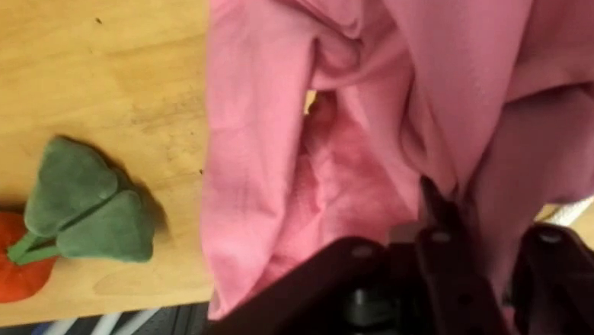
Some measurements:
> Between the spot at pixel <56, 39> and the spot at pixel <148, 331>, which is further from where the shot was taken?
The spot at pixel <148, 331>.
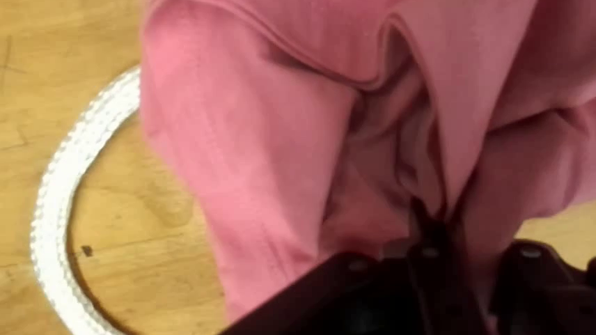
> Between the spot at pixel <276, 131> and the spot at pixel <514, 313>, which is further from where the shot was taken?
The spot at pixel <276, 131>.
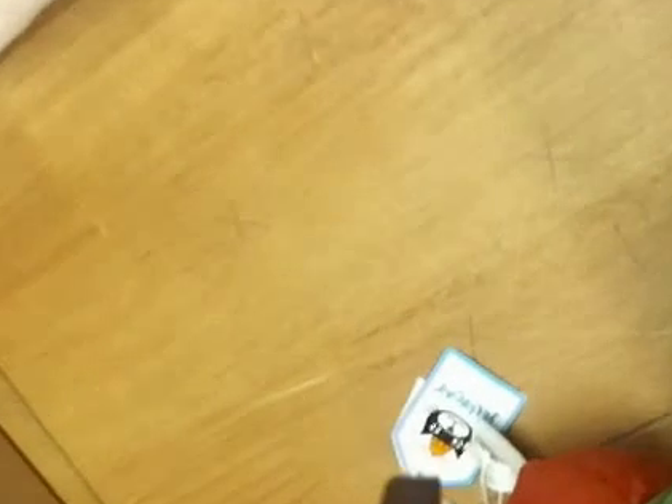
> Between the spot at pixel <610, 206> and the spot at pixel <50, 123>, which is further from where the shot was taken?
The spot at pixel <50, 123>.
